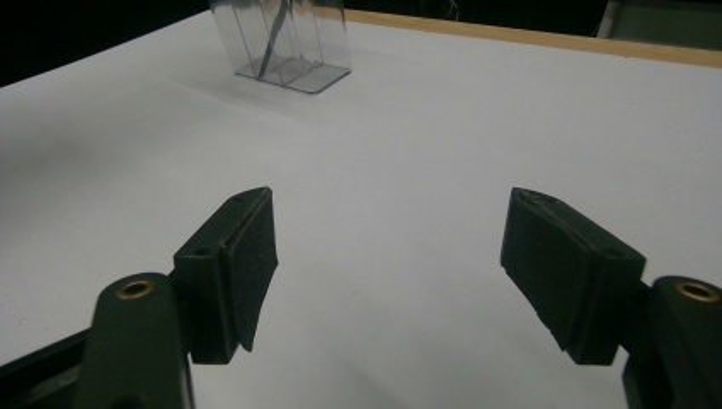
Along the camera's viewing axis, the box seen at x=281, y=41 is 32.2 cm out.
From the viewpoint of this photo, the surface at x=644, y=382 is 6.5 cm away.
From the camera's viewpoint, the farther of the surface at x=225, y=270 and the surface at x=177, y=246 is the surface at x=177, y=246.
Seen from the camera, the surface at x=622, y=89 lies at a depth of 28.7 cm.
